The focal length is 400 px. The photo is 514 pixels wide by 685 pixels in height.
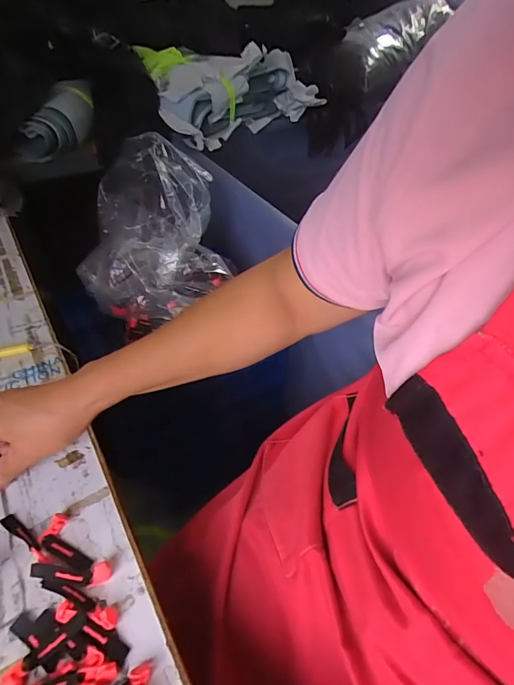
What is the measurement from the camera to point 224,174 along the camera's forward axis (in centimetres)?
83.2

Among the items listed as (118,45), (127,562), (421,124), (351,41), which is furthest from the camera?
(351,41)

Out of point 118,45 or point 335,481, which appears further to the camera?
point 118,45

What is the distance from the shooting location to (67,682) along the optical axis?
26.9 centimetres

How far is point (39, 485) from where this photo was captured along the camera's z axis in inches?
14.69

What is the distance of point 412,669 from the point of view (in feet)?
0.857

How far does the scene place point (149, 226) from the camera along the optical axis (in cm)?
80.2

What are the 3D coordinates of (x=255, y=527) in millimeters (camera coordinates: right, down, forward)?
(-2, 175, 378)

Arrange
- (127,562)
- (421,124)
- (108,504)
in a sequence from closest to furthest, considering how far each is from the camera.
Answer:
1. (421,124)
2. (127,562)
3. (108,504)

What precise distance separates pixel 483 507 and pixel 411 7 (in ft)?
6.317

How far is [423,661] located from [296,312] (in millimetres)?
276

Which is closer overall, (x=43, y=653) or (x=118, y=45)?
(x=43, y=653)

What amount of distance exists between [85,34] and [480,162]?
113.0 cm

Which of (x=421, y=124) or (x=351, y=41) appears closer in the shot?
(x=421, y=124)

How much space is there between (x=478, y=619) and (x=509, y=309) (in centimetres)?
18.8

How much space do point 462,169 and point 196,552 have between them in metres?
0.372

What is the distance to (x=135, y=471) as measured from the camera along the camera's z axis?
756mm

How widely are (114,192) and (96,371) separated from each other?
0.596 metres

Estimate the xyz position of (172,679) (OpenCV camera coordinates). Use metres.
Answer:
(-0.059, 0.236, 0.279)

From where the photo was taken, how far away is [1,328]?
0.511 meters

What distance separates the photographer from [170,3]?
1.345m

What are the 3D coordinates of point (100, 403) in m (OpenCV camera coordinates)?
(-0.137, 0.053, 0.350)

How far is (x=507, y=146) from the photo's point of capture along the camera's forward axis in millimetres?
160
